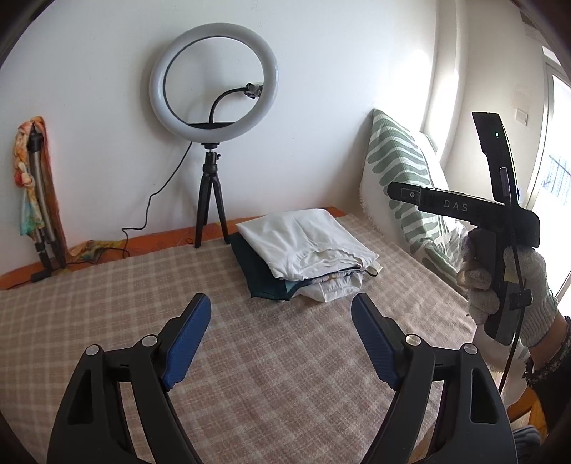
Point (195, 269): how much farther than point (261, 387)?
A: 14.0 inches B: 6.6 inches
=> B
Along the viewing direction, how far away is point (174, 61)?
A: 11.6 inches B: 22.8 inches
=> A
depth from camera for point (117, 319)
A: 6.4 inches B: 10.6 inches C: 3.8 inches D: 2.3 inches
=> B
